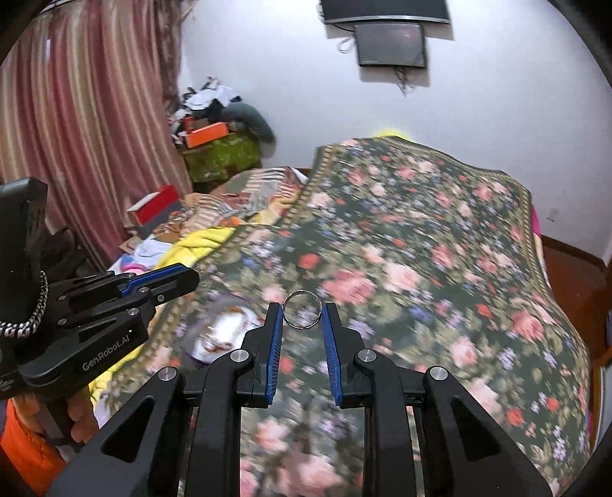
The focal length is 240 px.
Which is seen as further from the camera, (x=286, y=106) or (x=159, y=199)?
(x=286, y=106)

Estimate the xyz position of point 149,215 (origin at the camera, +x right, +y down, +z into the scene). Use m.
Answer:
(-0.745, -0.186, 1.007)

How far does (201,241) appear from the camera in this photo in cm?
51.9

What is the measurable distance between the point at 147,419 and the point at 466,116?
1571 millimetres

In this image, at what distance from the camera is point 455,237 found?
0.425 m

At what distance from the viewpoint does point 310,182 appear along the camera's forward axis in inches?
25.67

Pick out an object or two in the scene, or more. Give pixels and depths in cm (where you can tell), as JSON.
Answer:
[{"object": "dish", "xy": [222, 337], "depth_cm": 25.1}, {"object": "ring", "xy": [302, 309]}]

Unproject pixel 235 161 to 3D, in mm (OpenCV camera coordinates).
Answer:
(-440, -640, 1536)

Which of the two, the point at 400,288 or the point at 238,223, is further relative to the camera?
the point at 238,223

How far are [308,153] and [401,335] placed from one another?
5.281 feet

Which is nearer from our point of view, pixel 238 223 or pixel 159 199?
pixel 238 223

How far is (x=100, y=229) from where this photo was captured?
119.8 cm

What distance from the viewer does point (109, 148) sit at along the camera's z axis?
3.800 ft

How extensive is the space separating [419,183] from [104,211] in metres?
1.795

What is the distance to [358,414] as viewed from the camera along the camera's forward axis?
19.0 centimetres

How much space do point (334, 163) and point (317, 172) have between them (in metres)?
0.059

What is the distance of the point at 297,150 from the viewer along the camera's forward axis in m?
1.639

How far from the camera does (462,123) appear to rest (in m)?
0.962
